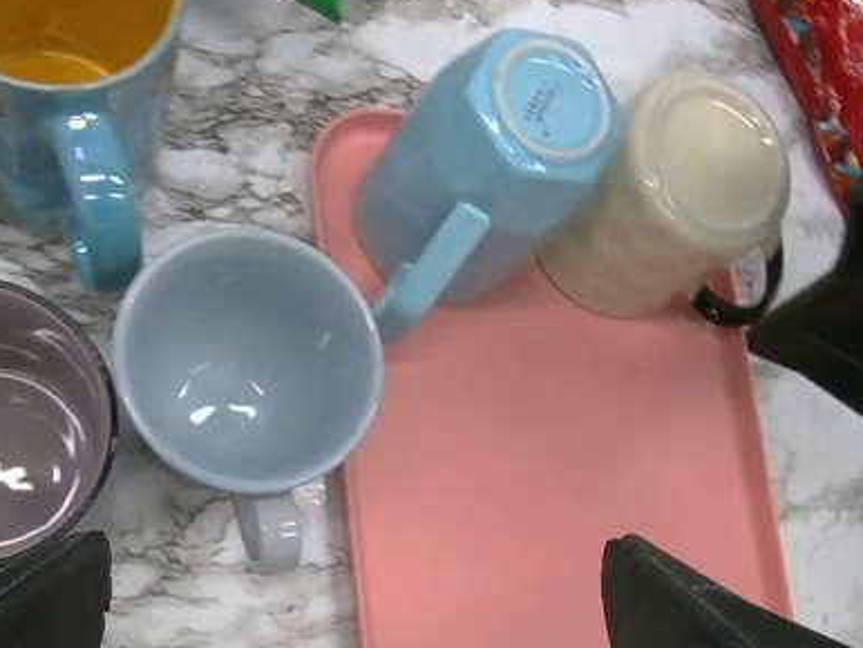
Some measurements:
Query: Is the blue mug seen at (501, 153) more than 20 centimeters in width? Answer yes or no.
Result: No
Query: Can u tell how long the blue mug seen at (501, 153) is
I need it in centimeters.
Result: About 12.4 centimeters
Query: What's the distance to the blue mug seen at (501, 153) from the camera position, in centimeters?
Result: About 30.4 centimeters
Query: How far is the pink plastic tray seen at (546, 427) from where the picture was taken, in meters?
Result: About 0.413 meters
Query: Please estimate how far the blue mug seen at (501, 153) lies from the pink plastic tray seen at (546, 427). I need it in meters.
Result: About 0.148 meters
